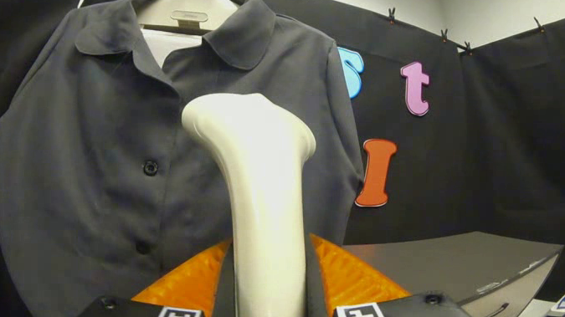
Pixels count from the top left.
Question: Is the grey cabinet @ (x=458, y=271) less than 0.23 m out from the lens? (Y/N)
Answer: N

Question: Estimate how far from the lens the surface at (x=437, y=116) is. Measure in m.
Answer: 1.252 m

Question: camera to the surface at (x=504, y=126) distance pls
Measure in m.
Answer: 1.104 m

